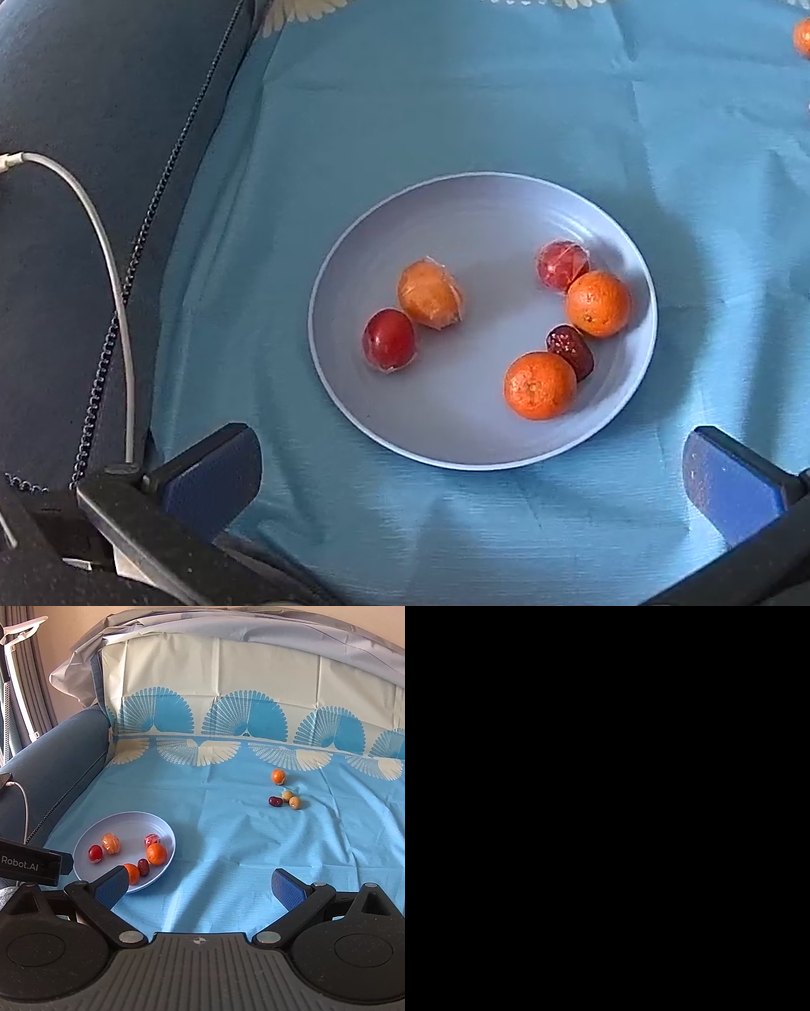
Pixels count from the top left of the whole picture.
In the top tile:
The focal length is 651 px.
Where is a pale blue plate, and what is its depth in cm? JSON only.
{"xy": [479, 224], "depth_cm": 41.5}
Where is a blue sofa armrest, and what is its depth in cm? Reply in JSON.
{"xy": [60, 111], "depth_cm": 33.1}
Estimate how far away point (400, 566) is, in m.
0.302
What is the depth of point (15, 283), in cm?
27.3
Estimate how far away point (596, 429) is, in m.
0.317
